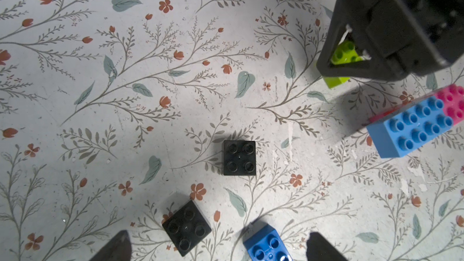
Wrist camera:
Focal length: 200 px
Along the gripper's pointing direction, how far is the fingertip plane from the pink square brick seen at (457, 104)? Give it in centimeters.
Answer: 11.2
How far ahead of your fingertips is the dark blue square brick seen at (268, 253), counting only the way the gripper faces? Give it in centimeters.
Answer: 4.7
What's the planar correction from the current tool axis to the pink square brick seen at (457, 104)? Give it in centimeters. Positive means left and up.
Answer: (-21.8, 2.6)
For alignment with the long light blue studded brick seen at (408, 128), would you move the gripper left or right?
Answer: right
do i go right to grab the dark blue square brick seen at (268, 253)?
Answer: yep
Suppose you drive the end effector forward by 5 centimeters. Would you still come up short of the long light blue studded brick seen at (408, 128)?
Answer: yep
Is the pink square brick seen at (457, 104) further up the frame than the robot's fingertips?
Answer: yep
